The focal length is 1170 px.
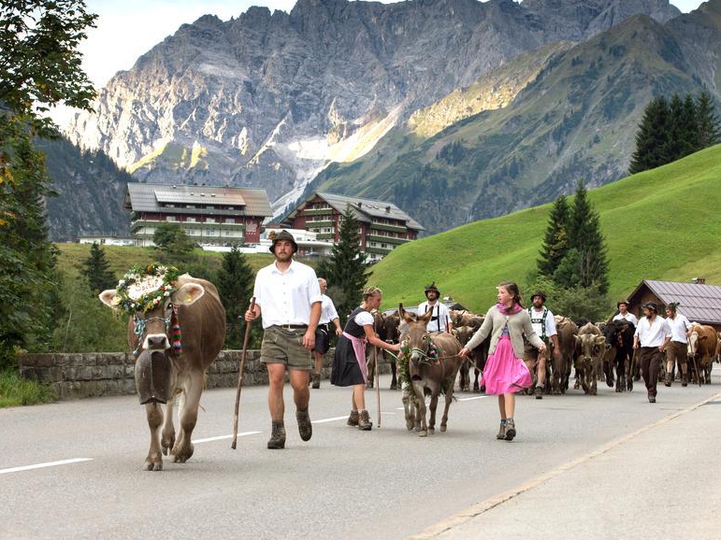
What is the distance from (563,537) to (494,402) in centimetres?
1545

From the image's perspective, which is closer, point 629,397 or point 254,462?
point 254,462

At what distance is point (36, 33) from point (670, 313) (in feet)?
55.2

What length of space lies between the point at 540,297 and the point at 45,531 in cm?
1800

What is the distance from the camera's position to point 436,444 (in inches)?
541

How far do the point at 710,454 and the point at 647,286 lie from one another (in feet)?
212

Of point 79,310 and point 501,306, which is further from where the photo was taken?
point 79,310

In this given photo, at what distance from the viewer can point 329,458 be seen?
39.0 feet

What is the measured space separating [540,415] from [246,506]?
11769 millimetres

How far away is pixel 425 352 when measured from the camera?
14.7m

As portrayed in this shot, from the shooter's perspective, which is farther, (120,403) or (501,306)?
(120,403)

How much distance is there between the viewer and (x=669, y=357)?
3402 cm

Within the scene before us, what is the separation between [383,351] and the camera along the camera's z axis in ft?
107

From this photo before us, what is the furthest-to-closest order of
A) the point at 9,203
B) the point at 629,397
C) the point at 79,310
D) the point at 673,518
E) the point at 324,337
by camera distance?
the point at 79,310 → the point at 629,397 → the point at 9,203 → the point at 324,337 → the point at 673,518

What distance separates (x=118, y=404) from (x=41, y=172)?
4487 millimetres

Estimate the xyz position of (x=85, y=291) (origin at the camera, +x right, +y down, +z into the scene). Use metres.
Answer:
(-17.55, 1.34, 74.40)

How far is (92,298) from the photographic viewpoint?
76.5 metres

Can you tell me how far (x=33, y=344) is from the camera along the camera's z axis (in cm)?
2042

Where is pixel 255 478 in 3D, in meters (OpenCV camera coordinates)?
(-0.90, 1.80, 10.04)

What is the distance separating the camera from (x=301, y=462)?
11335 millimetres

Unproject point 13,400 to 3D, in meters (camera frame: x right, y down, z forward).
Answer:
(-5.42, 2.04, 18.24)

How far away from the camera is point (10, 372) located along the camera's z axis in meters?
19.6

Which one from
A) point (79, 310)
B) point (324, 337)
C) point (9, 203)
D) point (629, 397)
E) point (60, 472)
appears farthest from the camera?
point (79, 310)
